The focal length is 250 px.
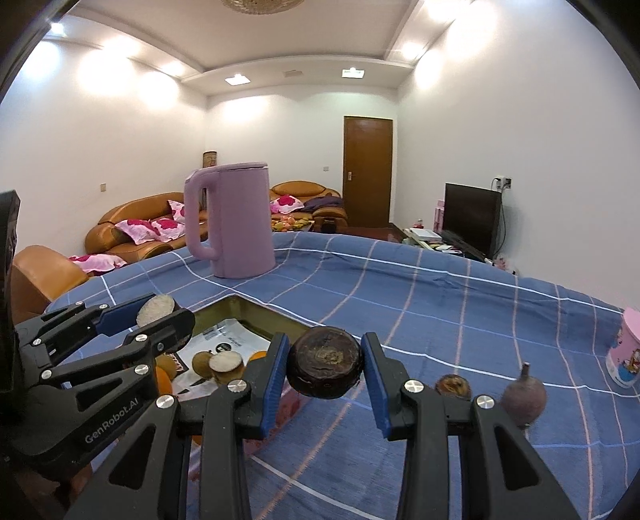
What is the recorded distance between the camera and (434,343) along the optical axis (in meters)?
0.27

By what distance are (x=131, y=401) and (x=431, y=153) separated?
10.323ft

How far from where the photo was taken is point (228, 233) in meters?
0.42

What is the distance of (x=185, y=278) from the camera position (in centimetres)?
43.1

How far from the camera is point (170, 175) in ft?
9.86

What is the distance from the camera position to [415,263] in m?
0.40

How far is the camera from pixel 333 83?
136.05 inches

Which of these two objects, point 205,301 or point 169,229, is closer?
point 205,301

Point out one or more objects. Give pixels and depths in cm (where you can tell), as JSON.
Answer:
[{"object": "counter", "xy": [440, 304], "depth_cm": 34.3}, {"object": "pink cup", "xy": [624, 354]}, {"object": "stem", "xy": [526, 370]}, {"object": "dark round fruit", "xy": [325, 368], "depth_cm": 10.2}]

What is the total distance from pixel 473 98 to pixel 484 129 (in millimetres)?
363

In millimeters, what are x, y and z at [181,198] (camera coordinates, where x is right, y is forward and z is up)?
(-2066, 3024, 1124)

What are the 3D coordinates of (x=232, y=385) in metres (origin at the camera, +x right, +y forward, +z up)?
(-0.032, 0.076, -0.039)

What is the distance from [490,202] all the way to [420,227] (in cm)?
106.5

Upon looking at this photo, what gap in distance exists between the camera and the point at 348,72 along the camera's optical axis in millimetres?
2987

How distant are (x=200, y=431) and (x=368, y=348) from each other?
0.249 feet

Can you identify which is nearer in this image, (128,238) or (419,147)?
(128,238)

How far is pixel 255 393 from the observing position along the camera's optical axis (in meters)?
0.07

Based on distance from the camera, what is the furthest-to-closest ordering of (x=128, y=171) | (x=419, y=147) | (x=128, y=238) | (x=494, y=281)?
(x=419, y=147) > (x=128, y=171) > (x=128, y=238) > (x=494, y=281)
